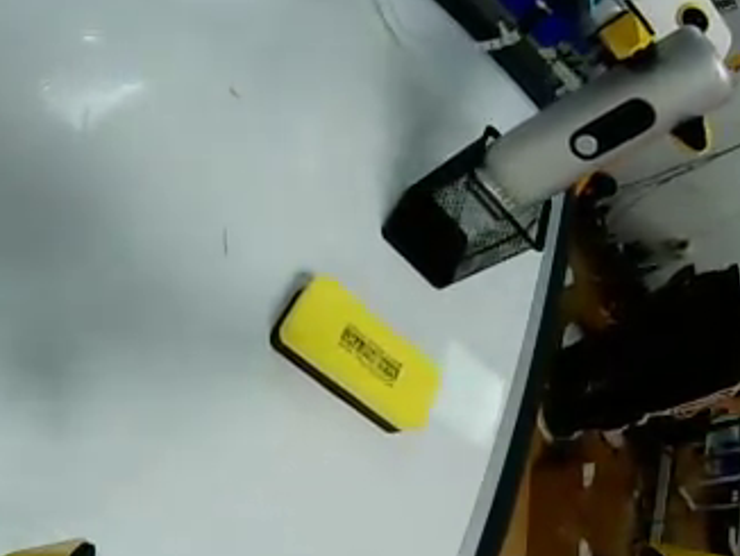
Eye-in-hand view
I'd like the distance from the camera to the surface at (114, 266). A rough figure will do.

Roughly 0.24 meters

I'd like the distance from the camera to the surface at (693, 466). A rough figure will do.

Roughly 2.56 meters

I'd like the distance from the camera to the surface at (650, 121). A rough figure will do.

Roughly 0.23 meters

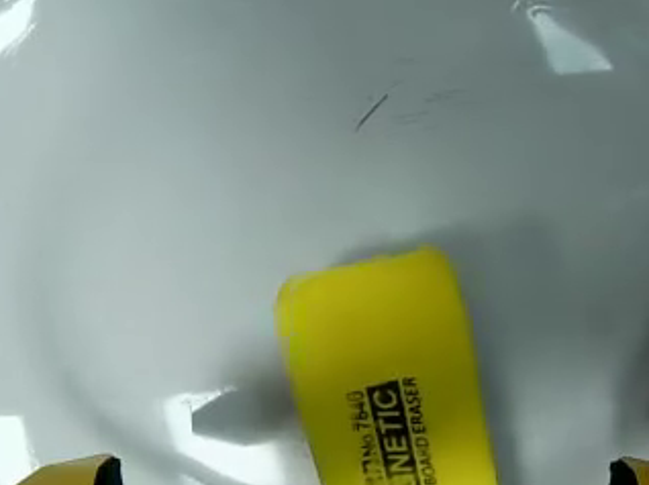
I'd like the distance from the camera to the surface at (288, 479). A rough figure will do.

Roughly 0.13 meters

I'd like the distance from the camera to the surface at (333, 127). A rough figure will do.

Roughly 0.15 meters

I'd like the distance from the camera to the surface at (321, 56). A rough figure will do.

Roughly 0.15 meters

